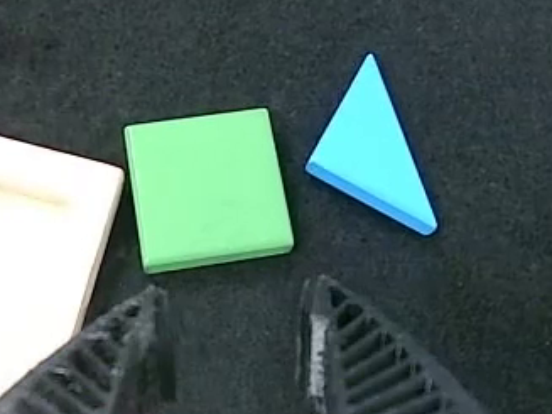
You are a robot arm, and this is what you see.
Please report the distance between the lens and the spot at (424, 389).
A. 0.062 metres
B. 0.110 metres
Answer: B
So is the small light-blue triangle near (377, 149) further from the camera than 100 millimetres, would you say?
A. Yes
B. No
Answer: A
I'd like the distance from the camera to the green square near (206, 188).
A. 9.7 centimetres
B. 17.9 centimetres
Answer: B
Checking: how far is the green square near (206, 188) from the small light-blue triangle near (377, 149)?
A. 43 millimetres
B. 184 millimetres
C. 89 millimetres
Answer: A
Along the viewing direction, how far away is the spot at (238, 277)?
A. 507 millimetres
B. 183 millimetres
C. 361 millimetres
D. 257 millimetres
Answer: B
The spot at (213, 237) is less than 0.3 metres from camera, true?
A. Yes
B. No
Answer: A
